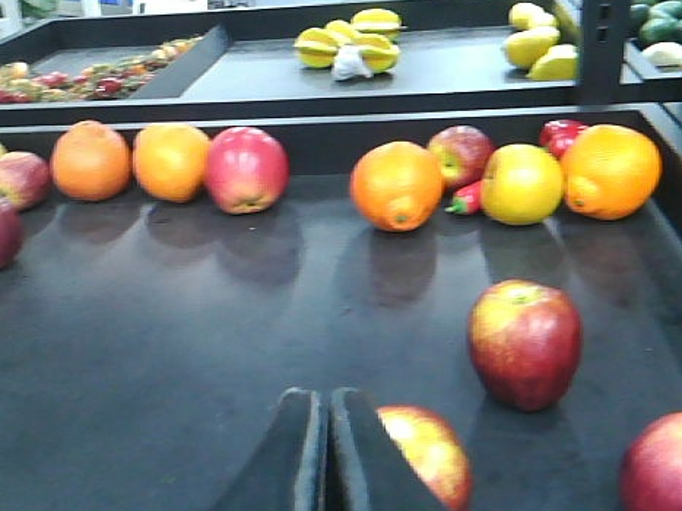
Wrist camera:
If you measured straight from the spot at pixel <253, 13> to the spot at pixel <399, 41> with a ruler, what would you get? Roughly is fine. 0.35 m
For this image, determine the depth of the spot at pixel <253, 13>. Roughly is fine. 1.66 m
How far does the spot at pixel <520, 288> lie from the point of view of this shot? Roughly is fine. 0.50 m
